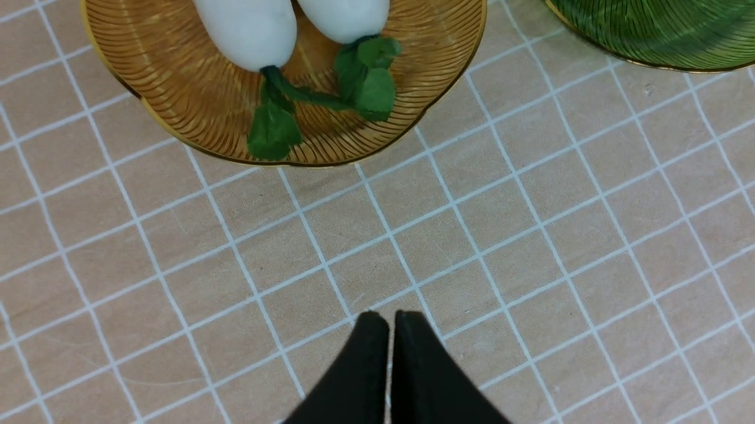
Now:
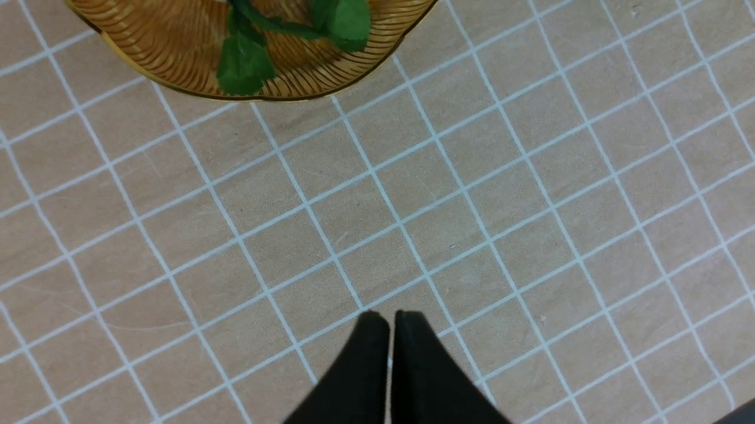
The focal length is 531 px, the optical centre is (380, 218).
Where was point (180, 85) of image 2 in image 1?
[211, 148]
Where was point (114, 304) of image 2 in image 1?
[131, 358]
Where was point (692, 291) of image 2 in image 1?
[706, 366]
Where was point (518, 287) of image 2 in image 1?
[532, 356]
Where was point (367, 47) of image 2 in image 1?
[390, 117]
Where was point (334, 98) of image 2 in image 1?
[356, 164]
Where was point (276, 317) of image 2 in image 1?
[290, 377]
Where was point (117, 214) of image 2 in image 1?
[140, 269]
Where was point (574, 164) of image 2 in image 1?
[588, 234]
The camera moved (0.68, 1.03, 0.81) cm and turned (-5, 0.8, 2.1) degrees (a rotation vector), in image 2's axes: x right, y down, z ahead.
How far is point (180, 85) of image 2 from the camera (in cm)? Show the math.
Same point in image 1: (211, 148)
Lens distortion: small
With the camera's turn undone = (211, 148) rotated by (5, -0.8, -2.1) degrees = (197, 106)
Parallax in y = 106 - 85 = 21 px
Pixels from centre = 106 - 218 = -112 px
Depth = (focal length · move down - pixels from centre · move ahead) / parallax = (531 · 1.03 - (-112) · 0.81) / 21 = (546.93 - (-90.72)) / 21 = 637.65 / 21 = 30.4 cm
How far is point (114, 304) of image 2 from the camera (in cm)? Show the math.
Same point in image 1: (131, 358)
Lens distortion: small
With the camera's turn undone = (131, 358) rotated by (5, -0.8, -2.1) degrees = (131, 319)
Parallax in x = 131 - 114 = 17 px
Pixels from centre = 131 - 380 = -249 px
Depth = (focal length · move right - pixels from centre · move ahead) / parallax = (531 · 0.68 - (-249) · 0.81) / 17 = (361.08 - (-201.69)) / 17 = 562.77 / 17 = 33.1 cm
